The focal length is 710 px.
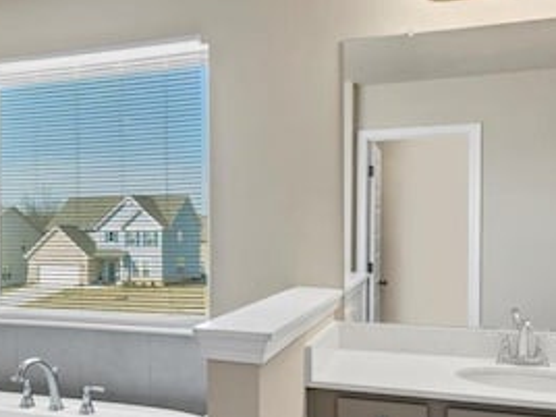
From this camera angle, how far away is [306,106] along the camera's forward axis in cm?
272

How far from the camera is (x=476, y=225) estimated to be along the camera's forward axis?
2606 mm

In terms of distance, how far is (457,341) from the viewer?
2.59 metres

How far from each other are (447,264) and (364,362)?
1.54 ft

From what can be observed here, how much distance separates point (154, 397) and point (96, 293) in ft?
1.77

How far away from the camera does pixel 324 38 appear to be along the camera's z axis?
2.70m

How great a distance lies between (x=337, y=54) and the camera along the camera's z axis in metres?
2.69

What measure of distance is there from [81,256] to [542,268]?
1827 millimetres

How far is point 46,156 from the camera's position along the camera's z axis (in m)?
3.13

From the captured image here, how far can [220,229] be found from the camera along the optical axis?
9.24ft

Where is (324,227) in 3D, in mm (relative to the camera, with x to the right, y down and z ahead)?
(162, 71, 2700)

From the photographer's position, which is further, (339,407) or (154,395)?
(154,395)

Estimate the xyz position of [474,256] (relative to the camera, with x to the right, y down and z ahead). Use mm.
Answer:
(661, 167, 2592)

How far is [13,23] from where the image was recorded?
9.99 ft

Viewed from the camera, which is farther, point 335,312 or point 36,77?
point 36,77

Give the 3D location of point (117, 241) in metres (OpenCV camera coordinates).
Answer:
(-0.71, 0.15, 3.05)

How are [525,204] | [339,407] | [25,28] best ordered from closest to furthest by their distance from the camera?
[339,407] → [525,204] → [25,28]

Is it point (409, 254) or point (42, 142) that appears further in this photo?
point (42, 142)

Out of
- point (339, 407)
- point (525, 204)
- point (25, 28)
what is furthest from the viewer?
point (25, 28)

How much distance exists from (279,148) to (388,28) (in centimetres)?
57

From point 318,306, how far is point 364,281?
48cm

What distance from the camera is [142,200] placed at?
301 centimetres

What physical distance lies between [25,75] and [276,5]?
1.21 m
